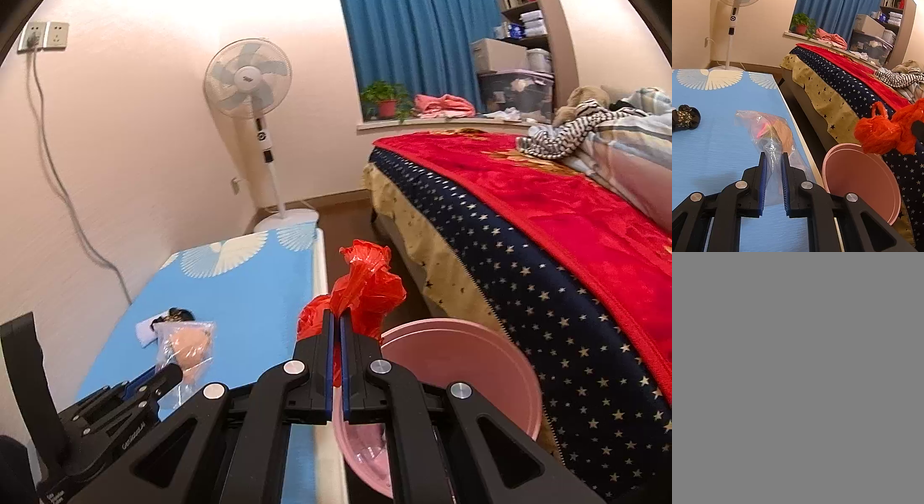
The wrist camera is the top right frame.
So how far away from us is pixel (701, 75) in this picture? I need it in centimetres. 43.1
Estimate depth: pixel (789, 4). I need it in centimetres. 113.6
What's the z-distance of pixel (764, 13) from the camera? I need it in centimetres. 112.1
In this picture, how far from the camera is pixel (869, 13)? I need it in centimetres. 194.6
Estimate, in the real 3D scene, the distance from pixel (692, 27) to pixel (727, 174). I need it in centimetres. 86.1
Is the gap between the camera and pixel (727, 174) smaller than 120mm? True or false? False
